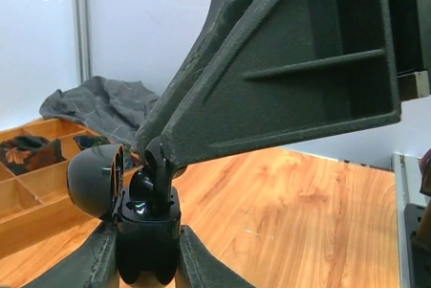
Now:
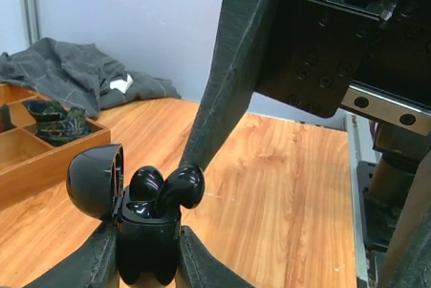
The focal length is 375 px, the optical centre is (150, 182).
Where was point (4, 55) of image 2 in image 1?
[58, 91]
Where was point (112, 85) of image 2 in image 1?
hidden
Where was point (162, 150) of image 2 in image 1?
[204, 185]
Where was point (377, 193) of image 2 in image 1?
[425, 238]
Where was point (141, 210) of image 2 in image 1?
moved
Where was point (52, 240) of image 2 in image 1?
hidden
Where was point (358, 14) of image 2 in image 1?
moved
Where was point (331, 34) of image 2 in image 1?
moved
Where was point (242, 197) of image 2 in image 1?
[281, 236]
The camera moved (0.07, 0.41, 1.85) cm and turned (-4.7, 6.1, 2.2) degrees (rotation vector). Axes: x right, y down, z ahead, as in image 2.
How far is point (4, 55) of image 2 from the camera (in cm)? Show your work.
In image 1: (58, 91)
Lens distortion: small
With the camera's turn undone = (58, 91) rotated by (4.7, -6.1, -2.2) degrees = (7, 59)
Disparity in y = 59 - 55 = 4 px, too small to triangulate
Depth by eye ≈ 69.4 cm
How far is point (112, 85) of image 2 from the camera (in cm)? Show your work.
In image 1: hidden, so can't triangulate
Depth by eye ≈ 71.7 cm
